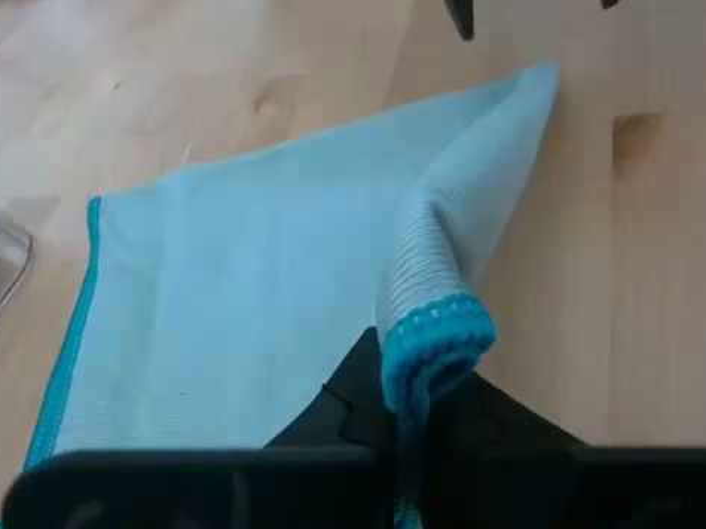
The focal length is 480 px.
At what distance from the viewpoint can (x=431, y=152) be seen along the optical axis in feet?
0.651

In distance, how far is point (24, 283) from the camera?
9.80 inches

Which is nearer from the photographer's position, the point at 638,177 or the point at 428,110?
the point at 638,177

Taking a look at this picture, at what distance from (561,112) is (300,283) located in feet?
0.401

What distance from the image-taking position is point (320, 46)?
26.9cm

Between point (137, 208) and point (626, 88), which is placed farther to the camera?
point (137, 208)

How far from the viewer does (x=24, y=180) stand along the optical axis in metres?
0.303

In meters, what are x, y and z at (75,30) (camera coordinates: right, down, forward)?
(-0.235, -0.198, 0.403)

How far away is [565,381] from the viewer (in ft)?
0.457

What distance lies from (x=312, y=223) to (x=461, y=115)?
0.078m

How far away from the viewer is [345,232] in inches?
7.62

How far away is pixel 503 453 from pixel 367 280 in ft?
0.410

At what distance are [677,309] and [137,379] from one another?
0.191m

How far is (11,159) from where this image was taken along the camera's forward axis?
323mm

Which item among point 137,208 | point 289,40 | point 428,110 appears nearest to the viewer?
point 428,110

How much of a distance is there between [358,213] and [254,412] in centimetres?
8.6

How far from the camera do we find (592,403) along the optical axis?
134mm

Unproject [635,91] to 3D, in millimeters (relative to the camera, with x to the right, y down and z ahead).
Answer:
(107, -66, 183)

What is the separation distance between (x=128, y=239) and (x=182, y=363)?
3.30 inches

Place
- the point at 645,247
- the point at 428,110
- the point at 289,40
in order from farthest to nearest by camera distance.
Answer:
1. the point at 289,40
2. the point at 428,110
3. the point at 645,247

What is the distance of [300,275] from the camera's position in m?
0.191

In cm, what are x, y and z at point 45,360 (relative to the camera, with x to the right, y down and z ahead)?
(-13.9, 4.3, 21.5)

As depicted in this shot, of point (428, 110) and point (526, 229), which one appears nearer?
point (526, 229)
